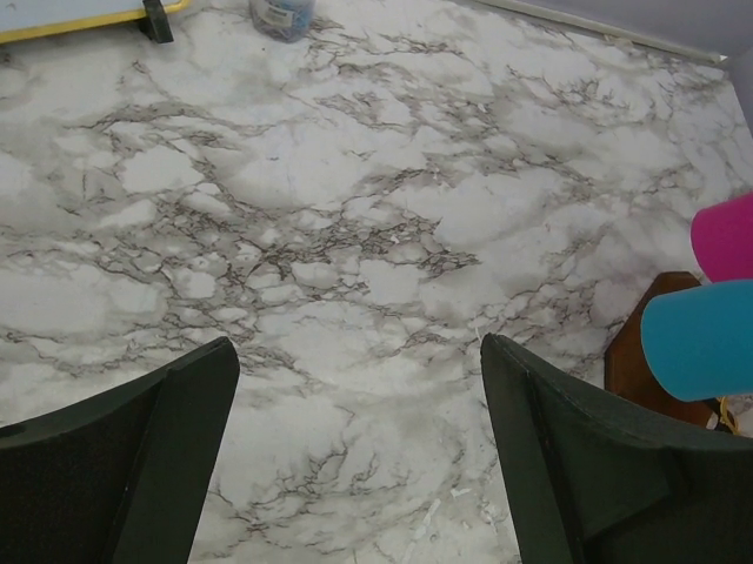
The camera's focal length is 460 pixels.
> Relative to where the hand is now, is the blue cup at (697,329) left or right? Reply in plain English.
Horizontally, the blue cup at (697,329) is offset from the gripper to the right.
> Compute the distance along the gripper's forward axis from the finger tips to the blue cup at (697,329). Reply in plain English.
The along-axis distance from the fingertips to the blue cup at (697,329) works out to 3.7 inches.
